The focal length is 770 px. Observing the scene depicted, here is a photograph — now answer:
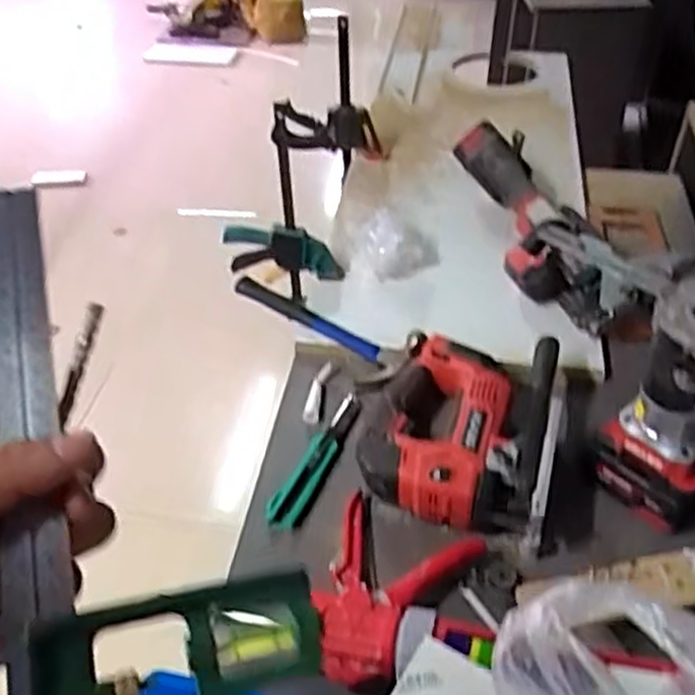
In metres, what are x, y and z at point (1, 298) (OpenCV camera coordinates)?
(-0.149, -0.021, 0.329)

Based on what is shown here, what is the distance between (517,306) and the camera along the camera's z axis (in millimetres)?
1038

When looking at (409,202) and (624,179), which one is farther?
(624,179)

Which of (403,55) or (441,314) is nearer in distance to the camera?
(441,314)

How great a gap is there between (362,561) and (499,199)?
641 mm

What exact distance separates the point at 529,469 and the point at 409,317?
14.44 inches

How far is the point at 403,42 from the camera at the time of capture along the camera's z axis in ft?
5.563

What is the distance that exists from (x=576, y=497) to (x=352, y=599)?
30.7 centimetres

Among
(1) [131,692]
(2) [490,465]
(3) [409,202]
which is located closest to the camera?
(1) [131,692]

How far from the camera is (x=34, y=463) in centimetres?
28.6

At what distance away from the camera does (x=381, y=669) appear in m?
0.658

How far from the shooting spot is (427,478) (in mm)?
774

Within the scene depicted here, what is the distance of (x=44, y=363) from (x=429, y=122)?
3.739 ft

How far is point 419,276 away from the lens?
108.4cm

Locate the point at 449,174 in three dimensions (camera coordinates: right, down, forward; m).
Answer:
(0.166, -0.282, 1.248)

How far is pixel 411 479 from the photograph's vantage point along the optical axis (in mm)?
781

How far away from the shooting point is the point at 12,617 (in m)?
0.273

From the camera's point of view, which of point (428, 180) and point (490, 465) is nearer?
point (490, 465)

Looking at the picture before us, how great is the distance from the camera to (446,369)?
0.897 metres

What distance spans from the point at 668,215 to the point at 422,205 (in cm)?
49.4

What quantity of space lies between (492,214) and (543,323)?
0.211 meters

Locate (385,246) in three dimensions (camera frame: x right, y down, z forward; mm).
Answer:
(53, -140, 1061)

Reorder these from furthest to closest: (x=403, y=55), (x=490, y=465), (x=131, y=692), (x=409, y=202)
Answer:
(x=403, y=55) > (x=409, y=202) > (x=490, y=465) > (x=131, y=692)
